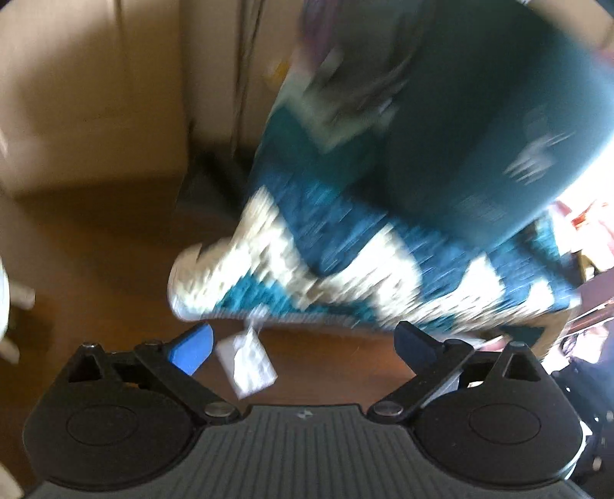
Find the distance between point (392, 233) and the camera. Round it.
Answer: 31 centimetres.
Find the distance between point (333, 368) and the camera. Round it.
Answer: 61 centimetres.
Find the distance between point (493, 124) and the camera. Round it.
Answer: 18 centimetres.
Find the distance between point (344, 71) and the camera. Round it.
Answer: 38 centimetres.
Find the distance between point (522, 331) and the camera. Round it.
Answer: 45 centimetres.
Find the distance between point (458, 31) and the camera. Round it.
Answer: 16 centimetres.
